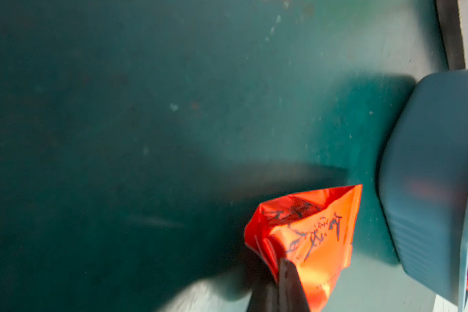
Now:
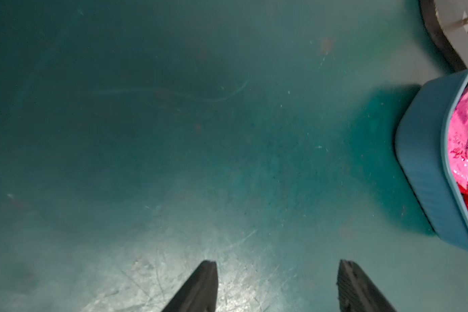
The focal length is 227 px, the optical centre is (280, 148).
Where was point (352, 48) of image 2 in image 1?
out of view
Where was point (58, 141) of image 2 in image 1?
out of view
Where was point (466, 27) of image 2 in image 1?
out of view
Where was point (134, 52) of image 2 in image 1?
out of view
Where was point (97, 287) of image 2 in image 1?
out of view
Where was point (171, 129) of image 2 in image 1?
out of view
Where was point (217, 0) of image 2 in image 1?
out of view
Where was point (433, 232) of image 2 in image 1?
[402, 267]
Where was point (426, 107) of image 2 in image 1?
[438, 125]
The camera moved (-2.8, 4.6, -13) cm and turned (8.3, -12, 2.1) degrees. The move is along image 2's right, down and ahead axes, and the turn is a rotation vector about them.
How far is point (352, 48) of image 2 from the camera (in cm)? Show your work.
Match in image 1: out of view, so can't triangulate
Depth by eye ≈ 25.1 cm
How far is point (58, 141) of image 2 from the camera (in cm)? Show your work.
Match in image 1: out of view, so can't triangulate
Depth by eye ≈ 12.9 cm
